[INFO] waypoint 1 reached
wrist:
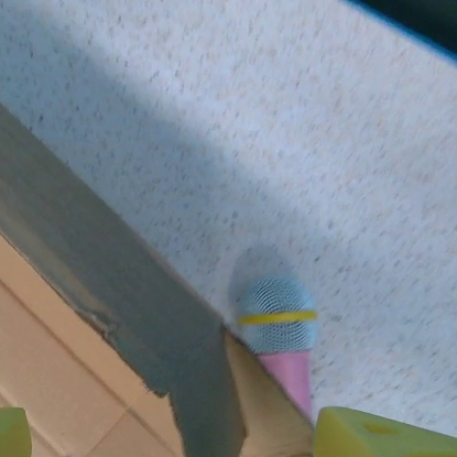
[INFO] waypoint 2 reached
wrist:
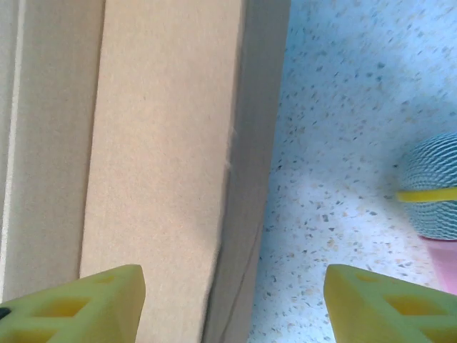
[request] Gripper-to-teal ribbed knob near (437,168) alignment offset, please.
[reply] right by 0.094 m, up by 0.018 m
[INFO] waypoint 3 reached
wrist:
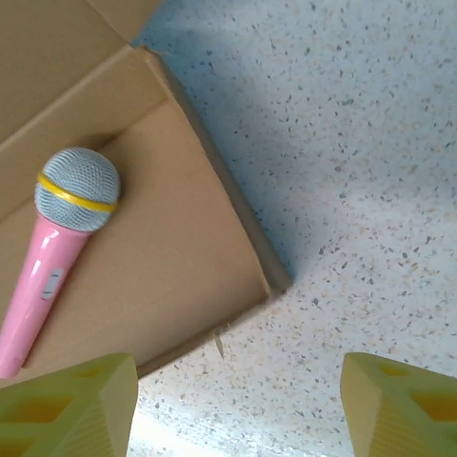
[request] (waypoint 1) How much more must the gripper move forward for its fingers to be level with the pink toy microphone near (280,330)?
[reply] 0.158 m
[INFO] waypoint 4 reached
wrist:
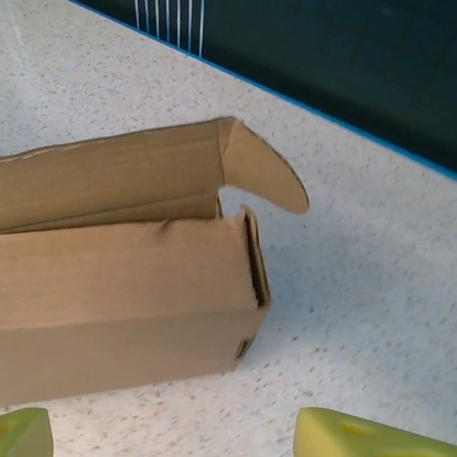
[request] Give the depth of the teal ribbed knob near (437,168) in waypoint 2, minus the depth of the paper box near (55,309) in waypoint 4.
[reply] -0.068 m
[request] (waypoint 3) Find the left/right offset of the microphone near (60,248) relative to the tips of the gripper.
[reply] left by 0.116 m
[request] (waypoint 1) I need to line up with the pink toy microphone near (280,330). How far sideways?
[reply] right by 0.070 m
